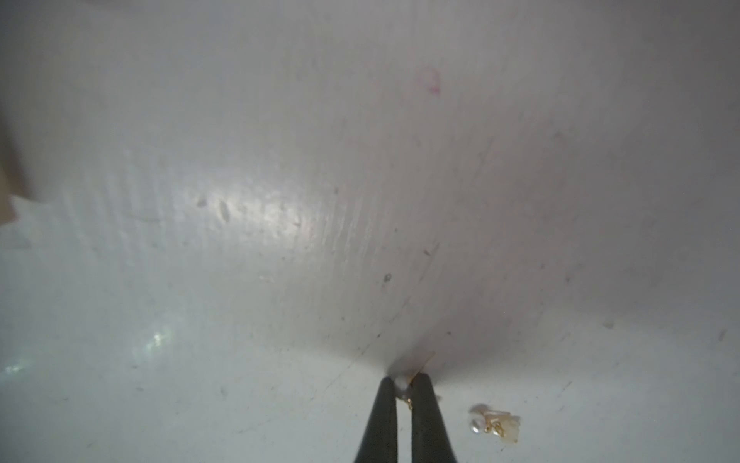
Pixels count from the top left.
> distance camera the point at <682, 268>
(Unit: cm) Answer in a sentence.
The point at <682, 268> sits 7.3cm from the camera.
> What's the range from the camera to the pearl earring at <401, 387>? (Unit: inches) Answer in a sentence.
The range from the camera to the pearl earring at <401, 387> is 3.8in.
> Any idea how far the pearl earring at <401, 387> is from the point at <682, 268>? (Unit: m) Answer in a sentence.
The Euclidean distance from the pearl earring at <401, 387> to the point at <682, 268> measures 0.095m.
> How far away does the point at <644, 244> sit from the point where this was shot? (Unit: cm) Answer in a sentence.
The z-distance from the camera to the point at <644, 244> is 6.9cm.
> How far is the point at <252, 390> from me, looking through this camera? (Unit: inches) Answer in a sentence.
The camera is separated from the point at <252, 390> by 3.9in.
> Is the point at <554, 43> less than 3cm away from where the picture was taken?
no
